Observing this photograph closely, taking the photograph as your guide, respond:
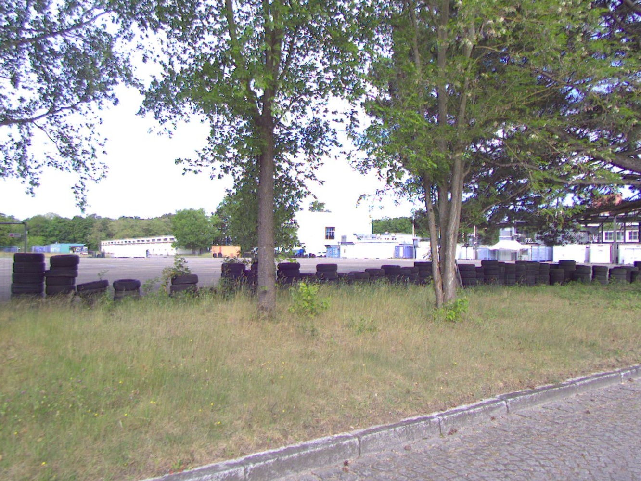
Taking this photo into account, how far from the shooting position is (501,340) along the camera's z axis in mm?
6668

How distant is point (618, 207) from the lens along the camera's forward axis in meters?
17.9

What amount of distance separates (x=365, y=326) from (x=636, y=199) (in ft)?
47.5

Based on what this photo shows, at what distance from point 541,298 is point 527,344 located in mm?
5268

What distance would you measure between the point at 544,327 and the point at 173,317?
19.0ft

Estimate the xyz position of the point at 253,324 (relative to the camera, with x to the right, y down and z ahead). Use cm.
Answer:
(-102, 122, 713)

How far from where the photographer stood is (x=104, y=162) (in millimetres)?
8060

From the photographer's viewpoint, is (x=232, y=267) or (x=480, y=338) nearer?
(x=480, y=338)

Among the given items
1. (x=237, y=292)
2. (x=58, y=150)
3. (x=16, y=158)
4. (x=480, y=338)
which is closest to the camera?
(x=480, y=338)

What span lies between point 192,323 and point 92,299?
3.37m

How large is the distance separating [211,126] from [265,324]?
2.94m

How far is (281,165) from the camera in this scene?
914 centimetres

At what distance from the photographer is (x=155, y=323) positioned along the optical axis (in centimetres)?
701

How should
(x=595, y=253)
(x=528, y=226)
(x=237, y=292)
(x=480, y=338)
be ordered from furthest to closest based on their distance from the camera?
1. (x=595, y=253)
2. (x=528, y=226)
3. (x=237, y=292)
4. (x=480, y=338)

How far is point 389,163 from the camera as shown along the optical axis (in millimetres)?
7763

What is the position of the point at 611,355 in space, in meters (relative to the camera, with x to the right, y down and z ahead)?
(3.90, 1.50, 6.78)

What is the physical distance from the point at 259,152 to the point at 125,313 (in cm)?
354

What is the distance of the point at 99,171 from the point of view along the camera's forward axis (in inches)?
316

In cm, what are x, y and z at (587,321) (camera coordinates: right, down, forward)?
(444, 131, 839)

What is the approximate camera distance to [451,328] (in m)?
7.53

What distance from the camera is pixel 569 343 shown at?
22.7 feet

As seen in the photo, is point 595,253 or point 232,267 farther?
point 595,253
